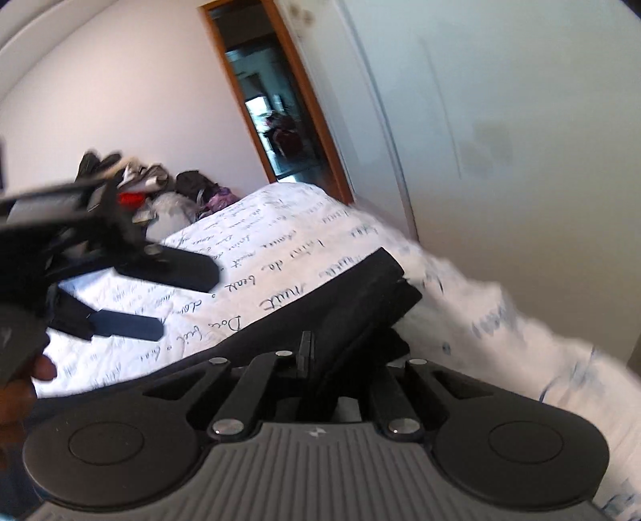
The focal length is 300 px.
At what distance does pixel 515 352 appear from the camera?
4.99 inches

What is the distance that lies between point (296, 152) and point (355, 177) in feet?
9.036

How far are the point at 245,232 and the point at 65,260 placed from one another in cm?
34.7

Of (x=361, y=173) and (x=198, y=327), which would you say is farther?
(x=361, y=173)

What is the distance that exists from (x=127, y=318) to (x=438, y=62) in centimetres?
63.2

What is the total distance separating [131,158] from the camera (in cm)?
215.8

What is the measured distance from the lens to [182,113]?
85.56 inches

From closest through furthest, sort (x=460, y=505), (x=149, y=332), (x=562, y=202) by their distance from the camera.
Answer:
(x=460, y=505), (x=149, y=332), (x=562, y=202)

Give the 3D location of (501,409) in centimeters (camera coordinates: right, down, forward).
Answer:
(4.3, 3.3, 5.5)

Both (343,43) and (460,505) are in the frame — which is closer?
(460,505)

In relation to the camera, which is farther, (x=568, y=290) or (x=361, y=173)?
(x=361, y=173)

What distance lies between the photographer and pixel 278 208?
0.481 meters

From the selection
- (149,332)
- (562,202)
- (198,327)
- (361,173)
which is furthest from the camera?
(361,173)

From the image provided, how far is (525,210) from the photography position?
17.32 inches

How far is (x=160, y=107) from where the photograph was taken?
6.850 ft

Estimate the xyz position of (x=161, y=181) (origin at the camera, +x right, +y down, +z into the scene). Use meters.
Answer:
(-1.298, -0.729, 2.139)

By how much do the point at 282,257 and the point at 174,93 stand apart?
265.1 centimetres

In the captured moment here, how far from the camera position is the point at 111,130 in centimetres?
201.3

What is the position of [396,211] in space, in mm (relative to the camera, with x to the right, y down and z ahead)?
(297, -228, 1121)

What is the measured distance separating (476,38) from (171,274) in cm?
54.0

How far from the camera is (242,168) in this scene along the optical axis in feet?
8.310

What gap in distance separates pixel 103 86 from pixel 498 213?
3.098 m

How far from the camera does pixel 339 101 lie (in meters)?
1.131
